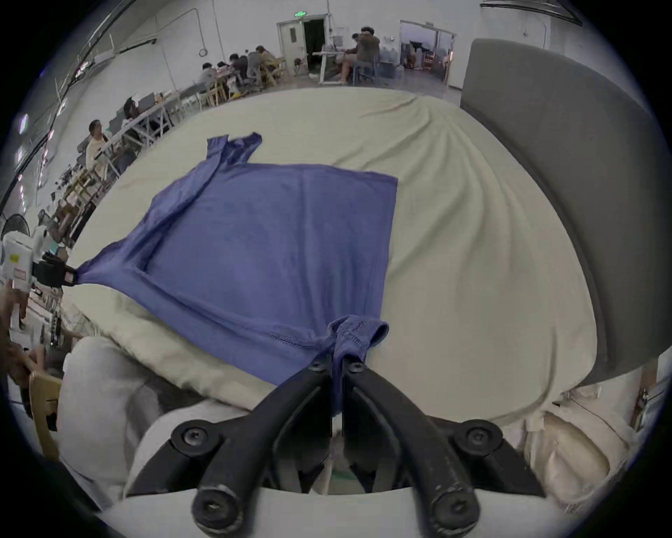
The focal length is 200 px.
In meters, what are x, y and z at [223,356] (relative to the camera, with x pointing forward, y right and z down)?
(0.211, -0.142, 0.111)

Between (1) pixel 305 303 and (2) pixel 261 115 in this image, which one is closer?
(1) pixel 305 303

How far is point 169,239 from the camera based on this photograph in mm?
297

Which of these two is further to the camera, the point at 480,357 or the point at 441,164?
the point at 441,164

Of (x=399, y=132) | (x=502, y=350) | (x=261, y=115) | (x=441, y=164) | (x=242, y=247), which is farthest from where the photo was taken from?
(x=261, y=115)

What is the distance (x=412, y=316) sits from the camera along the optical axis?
0.224 m

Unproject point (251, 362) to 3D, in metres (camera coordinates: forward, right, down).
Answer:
(0.209, -0.102, 0.112)

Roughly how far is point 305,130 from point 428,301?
21.68 inches

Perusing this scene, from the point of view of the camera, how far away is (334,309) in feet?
0.765

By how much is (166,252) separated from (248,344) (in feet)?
0.824

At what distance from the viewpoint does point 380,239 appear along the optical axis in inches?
10.98

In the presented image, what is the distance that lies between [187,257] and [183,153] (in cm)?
58.6

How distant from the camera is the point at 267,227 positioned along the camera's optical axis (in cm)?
29.7

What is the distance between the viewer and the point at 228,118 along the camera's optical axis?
67.4 centimetres

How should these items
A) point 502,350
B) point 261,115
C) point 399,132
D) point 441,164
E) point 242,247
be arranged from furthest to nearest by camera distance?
point 261,115
point 399,132
point 441,164
point 242,247
point 502,350

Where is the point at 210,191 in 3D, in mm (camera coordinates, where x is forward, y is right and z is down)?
(359, -274, -169)

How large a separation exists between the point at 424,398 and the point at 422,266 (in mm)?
168

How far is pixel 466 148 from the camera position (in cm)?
43.3

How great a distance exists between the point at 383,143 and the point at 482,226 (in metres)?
0.310

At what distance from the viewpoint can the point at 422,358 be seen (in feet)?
0.656

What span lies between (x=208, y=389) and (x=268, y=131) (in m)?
0.664

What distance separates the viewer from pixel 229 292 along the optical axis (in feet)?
0.810

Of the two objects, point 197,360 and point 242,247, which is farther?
point 242,247
